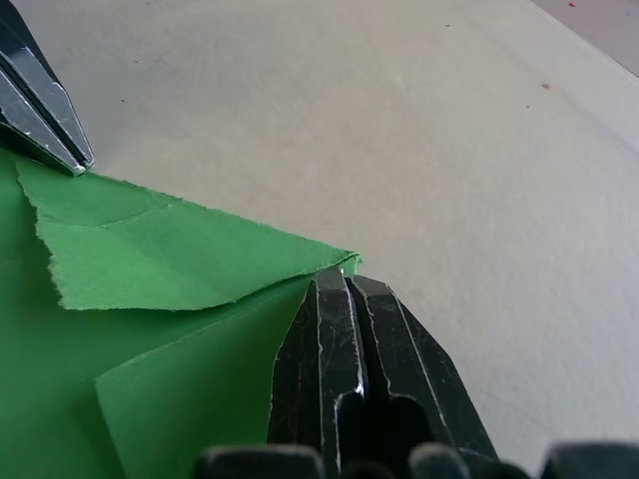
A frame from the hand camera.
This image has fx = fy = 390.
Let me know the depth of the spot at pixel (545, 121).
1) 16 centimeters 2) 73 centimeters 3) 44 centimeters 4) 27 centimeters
1
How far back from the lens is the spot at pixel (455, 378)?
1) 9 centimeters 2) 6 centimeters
2
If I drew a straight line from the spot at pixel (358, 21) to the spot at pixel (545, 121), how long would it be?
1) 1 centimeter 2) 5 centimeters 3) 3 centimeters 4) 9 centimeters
4
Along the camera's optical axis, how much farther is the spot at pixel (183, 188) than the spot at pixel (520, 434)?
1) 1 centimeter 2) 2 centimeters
2
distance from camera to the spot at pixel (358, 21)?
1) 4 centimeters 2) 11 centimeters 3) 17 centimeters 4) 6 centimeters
3
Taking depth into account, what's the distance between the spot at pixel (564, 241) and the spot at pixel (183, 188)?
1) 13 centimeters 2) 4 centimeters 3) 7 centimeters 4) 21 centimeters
1
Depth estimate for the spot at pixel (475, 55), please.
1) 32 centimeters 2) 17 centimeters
2
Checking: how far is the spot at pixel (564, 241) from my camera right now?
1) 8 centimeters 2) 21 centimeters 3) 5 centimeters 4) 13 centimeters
4
